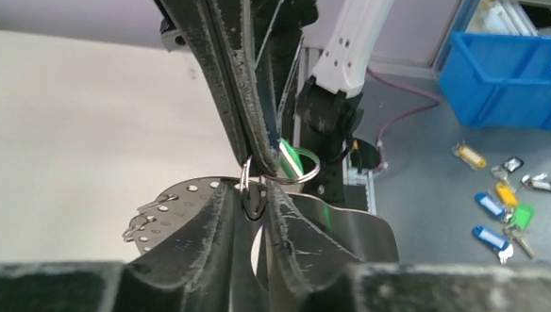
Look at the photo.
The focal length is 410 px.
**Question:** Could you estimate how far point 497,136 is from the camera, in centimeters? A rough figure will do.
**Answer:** approx. 76 centimeters

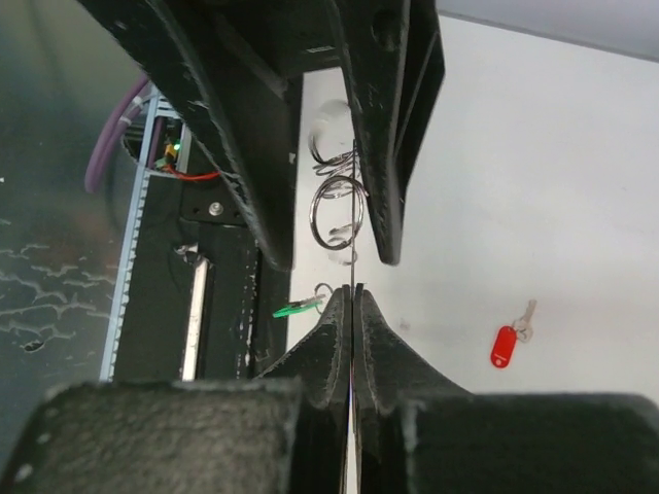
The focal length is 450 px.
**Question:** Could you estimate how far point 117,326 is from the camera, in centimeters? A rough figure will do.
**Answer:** approx. 42 centimeters

